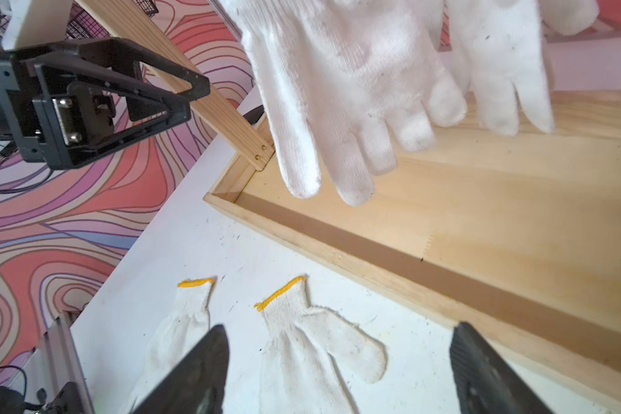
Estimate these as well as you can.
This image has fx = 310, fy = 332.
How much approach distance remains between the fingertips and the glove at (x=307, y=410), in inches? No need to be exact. 4 inches
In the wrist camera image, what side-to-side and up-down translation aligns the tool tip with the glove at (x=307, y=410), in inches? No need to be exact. 1 inch left, 10 inches down
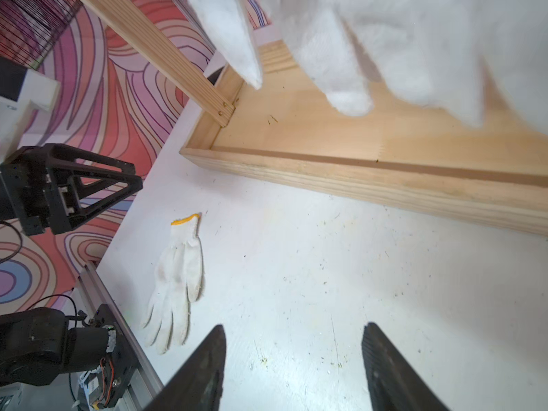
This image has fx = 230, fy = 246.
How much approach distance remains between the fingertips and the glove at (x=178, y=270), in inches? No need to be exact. 10 inches
